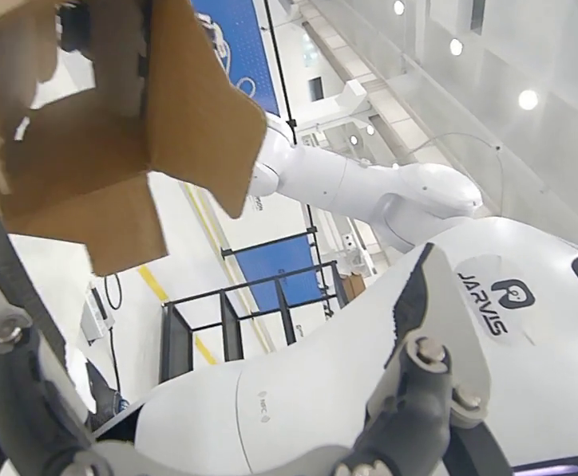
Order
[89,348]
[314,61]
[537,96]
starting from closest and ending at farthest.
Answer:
[89,348] < [537,96] < [314,61]

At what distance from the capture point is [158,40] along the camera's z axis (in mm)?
124

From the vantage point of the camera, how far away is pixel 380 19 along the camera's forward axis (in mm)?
5526

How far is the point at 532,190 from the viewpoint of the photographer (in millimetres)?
4155

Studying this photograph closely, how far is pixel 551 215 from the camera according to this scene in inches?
160.02

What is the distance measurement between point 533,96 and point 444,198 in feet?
13.356

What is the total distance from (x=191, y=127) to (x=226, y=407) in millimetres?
458

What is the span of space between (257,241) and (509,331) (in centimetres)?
381.8

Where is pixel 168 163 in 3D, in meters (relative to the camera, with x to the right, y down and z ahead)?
(-0.047, -0.029, 0.145)

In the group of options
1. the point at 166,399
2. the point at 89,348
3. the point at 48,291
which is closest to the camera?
the point at 48,291

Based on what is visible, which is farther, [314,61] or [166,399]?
[314,61]

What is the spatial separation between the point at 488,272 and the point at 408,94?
5.444 meters

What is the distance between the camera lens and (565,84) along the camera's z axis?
3.522 metres

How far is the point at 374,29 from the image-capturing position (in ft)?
18.527

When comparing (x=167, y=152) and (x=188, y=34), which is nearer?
(x=188, y=34)

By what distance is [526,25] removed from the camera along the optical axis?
11.871ft

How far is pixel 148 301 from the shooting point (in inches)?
84.93

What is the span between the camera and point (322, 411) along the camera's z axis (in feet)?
1.475

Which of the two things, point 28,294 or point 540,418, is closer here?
point 28,294

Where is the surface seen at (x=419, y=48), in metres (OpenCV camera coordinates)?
(1.647, -2.402, 5.012)

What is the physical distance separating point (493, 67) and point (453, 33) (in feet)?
1.984

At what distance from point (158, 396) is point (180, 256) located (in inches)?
96.08

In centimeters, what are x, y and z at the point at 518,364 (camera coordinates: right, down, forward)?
(19.4, 10.8, 35.4)
